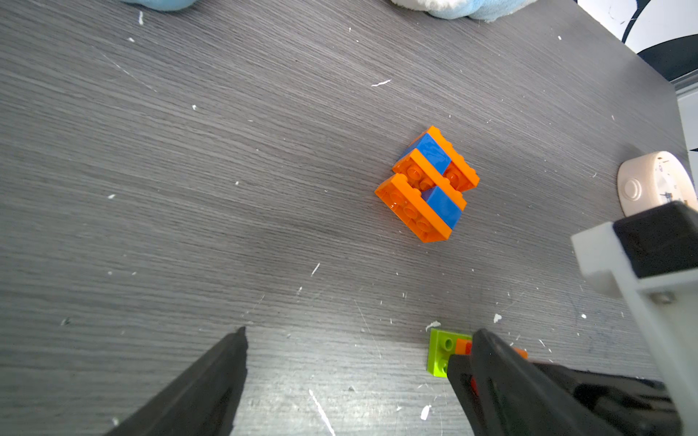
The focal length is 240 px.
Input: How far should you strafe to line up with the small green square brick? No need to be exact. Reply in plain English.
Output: The side offset from the fingertips to the small green square brick works out to 3 inches to the right.
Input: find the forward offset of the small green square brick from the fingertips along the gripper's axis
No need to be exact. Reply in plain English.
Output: Looking down the gripper's axis, the fingertips are behind the small green square brick by 3 inches.
